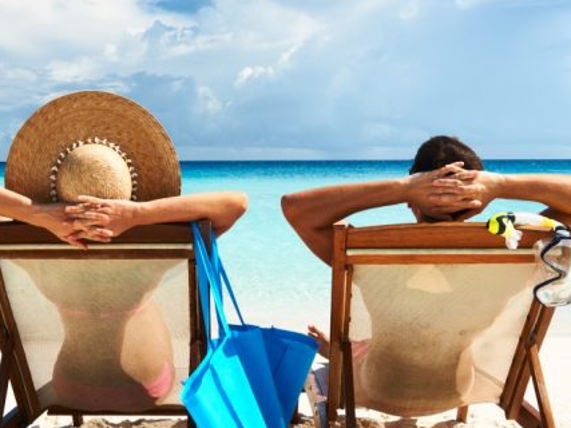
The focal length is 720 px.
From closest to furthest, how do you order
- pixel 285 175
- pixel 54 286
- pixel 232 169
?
pixel 54 286, pixel 285 175, pixel 232 169

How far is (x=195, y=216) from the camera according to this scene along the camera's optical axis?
231 cm

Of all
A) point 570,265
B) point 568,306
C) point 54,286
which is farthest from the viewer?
point 568,306

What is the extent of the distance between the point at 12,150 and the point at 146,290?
0.70 m

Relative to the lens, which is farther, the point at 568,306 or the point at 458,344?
the point at 568,306

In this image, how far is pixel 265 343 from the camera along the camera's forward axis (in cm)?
234

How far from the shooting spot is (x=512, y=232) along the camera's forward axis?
6.83ft

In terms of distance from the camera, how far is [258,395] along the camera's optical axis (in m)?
2.17

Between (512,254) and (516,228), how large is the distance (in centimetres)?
10

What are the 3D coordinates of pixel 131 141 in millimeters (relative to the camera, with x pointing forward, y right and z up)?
(2644, -571, 270)

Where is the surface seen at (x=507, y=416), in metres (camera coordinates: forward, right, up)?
(2.76, 0.84, -0.77)

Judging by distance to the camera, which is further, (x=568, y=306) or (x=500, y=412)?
(x=568, y=306)

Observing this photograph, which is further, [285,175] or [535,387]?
[285,175]

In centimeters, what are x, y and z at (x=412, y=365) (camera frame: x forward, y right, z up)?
(255, 45, -53)

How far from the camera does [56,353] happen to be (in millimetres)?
2662

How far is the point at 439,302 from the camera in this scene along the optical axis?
2400 millimetres

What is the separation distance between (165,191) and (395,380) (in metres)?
1.08

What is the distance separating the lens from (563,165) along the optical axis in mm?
59657

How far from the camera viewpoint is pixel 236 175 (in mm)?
41433

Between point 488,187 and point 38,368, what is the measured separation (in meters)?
1.76

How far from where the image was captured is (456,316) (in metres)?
2.45

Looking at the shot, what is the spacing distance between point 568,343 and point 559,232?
13.8 ft

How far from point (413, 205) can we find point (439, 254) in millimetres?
205
